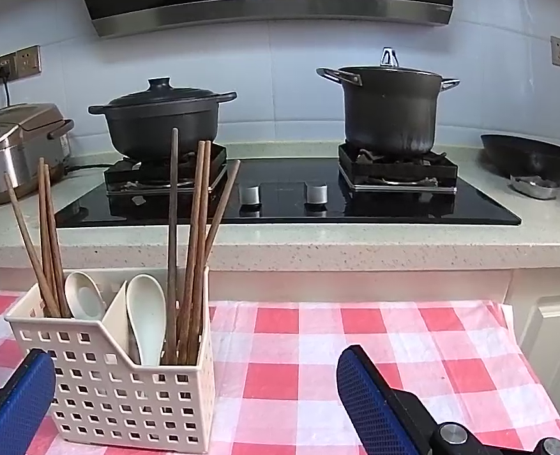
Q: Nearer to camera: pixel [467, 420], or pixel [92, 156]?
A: Pixel [467, 420]
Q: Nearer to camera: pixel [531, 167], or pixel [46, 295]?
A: Pixel [46, 295]
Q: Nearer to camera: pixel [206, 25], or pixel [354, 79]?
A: Pixel [354, 79]
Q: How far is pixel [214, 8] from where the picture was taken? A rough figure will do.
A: Around 33 inches
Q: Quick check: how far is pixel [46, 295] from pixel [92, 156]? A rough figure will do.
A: Around 35 inches
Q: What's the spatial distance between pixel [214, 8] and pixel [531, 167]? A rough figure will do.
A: Around 33 inches
